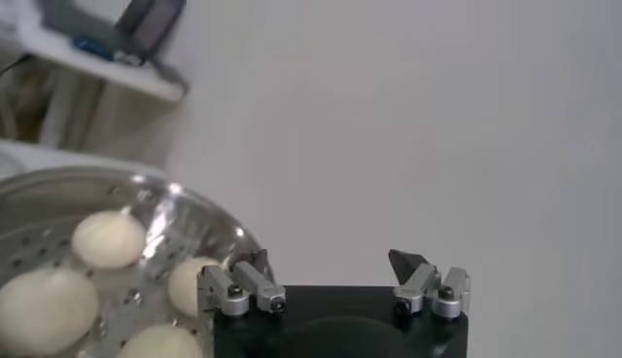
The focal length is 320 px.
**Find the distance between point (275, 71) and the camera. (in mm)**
683 mm

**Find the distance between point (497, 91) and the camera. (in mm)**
380 mm

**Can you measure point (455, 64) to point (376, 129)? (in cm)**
13.9 cm

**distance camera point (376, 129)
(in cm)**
49.5 cm

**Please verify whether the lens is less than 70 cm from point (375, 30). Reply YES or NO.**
YES

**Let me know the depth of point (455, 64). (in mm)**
419 mm

